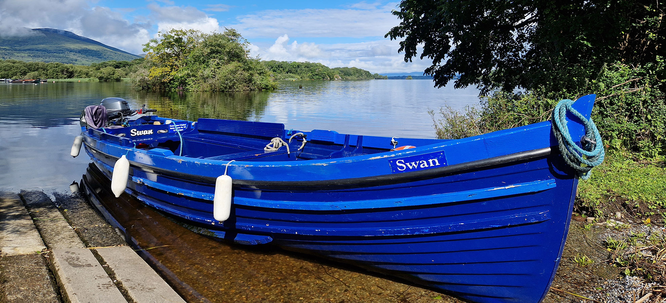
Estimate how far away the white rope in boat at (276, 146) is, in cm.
613.3
